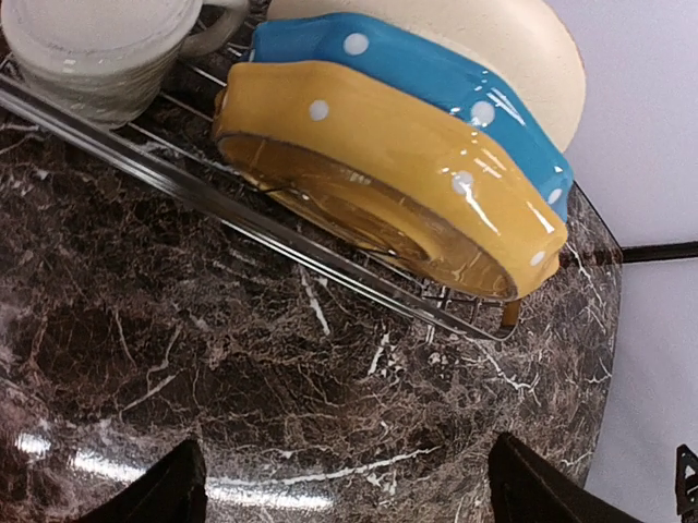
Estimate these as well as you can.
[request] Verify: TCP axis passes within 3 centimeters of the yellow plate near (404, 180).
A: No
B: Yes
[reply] A: No
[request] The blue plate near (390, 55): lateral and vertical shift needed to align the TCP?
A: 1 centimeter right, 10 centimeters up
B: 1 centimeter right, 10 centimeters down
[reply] A: 1 centimeter right, 10 centimeters up
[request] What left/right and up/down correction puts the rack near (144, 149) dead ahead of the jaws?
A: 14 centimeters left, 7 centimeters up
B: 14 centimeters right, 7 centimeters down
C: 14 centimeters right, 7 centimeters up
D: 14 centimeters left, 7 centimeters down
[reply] A: 14 centimeters left, 7 centimeters up
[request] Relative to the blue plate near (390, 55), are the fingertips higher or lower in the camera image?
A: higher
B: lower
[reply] B: lower
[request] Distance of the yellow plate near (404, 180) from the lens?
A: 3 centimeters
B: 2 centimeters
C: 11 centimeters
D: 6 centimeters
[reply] C: 11 centimeters
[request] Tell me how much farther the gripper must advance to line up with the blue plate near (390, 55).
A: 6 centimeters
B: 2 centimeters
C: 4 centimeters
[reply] A: 6 centimeters
